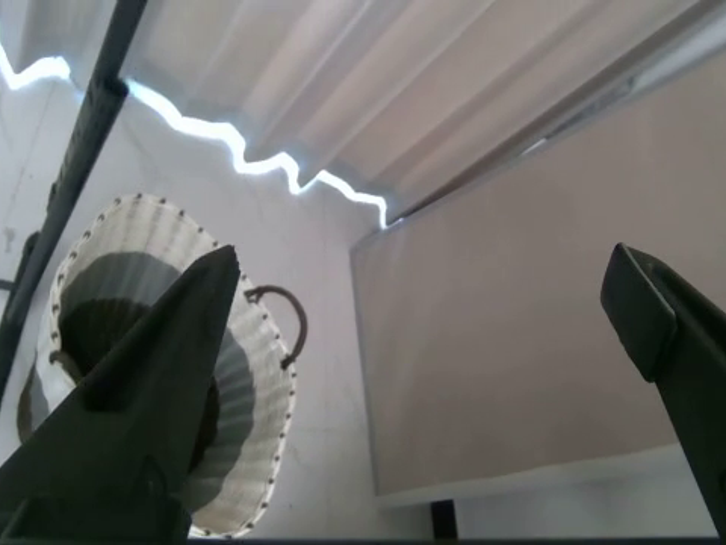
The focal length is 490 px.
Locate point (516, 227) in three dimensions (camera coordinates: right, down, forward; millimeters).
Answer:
(386, -113, 1223)

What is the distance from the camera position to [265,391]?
86.8 centimetres

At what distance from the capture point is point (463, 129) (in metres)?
1.475

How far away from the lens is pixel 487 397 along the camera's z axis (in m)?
1.161

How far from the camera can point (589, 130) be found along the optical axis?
3.766ft

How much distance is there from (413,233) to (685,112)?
0.739m

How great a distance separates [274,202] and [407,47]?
0.590 metres

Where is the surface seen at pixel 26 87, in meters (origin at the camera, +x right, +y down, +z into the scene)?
(-0.785, -0.433, 1.170)

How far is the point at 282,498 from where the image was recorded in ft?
3.822

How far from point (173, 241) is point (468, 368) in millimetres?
752

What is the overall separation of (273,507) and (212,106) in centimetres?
105.2

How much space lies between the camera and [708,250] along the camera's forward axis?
909 millimetres

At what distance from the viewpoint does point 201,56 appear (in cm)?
123.6

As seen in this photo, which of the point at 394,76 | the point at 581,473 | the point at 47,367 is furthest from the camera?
the point at 394,76

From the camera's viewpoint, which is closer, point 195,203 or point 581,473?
point 581,473

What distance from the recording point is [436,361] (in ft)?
4.242

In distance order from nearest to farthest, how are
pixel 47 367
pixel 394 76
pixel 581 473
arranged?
pixel 47 367, pixel 581 473, pixel 394 76

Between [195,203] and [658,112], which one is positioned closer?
[658,112]

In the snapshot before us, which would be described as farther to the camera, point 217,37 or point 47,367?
point 217,37

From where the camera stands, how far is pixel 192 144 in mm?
1403

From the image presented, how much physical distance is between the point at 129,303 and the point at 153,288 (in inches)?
2.91

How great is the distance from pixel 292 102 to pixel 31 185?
64.5cm

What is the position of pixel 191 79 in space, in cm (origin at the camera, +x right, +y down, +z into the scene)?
(-44.8, -50.4, 129.8)
